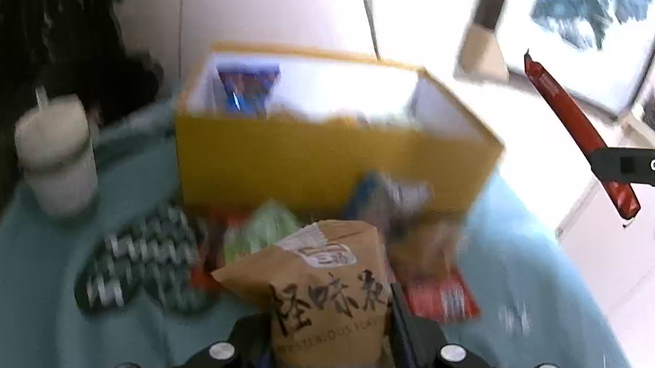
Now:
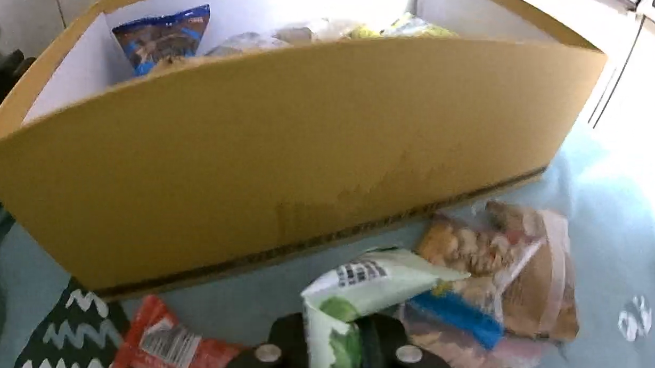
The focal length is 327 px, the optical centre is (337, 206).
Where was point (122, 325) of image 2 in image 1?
[194, 230]
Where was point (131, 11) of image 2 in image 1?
[232, 62]
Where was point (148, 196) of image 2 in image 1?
[251, 161]
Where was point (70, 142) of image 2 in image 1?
[232, 125]
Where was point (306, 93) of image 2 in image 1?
[328, 138]
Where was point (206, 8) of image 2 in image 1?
[278, 71]
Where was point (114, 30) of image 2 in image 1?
[220, 71]
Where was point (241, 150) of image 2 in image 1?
[297, 153]
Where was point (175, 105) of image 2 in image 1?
[280, 127]
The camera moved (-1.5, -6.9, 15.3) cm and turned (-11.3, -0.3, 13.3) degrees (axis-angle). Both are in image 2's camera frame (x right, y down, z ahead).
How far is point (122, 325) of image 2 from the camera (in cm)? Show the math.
Same point in image 1: (194, 230)
Lens distortion: too large to triangulate
Depth ≈ 14.4 cm
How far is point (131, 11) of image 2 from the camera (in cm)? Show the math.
Same point in image 1: (232, 62)
Lens distortion: too large to triangulate
Depth ≈ 20.8 cm
